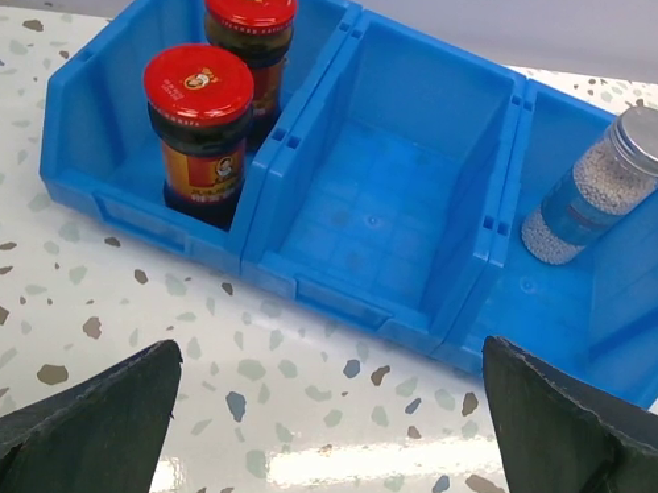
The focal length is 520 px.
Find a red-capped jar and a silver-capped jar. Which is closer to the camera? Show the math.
Red-capped jar: pixel (198, 86), depth: about 31.3 cm
Silver-capped jar: pixel (644, 148), depth: about 36.0 cm
Depths: 31.3 < 36.0
Answer: red-capped jar
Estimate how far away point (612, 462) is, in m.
0.07
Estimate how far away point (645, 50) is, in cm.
66.7
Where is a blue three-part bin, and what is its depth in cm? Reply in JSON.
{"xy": [406, 161], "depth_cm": 50.6}
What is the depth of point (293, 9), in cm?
37.0
